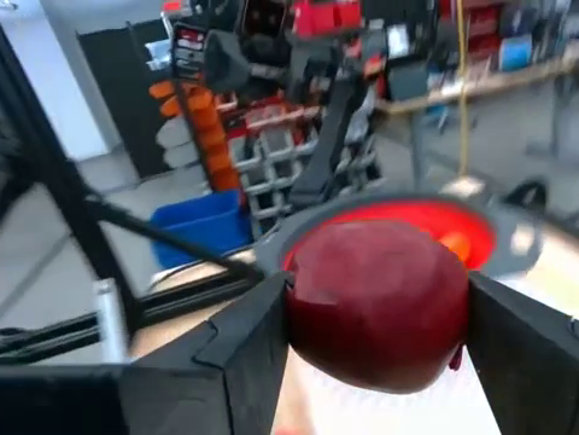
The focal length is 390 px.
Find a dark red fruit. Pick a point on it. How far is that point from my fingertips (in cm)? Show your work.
Where the fingertips would meet: at (373, 288), depth ≈ 10.9 cm
Dark red fruit: at (376, 296), depth ≈ 8.8 cm
Ahead = object depth - fingertip depth = 8.8 - 10.9 = -2.1 cm
Right of the fingertips ≈ -0.1 cm
Down from the fingertips ≈ -0.2 cm
Total distance = sqrt(ahead^2 + right^2 + down^2) = sqrt((-2.1)^2 + (-0.1)^2 + (-0.2)^2) = 2.1 cm
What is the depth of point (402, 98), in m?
2.468
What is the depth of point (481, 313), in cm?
8.8
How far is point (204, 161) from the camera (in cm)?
287.9
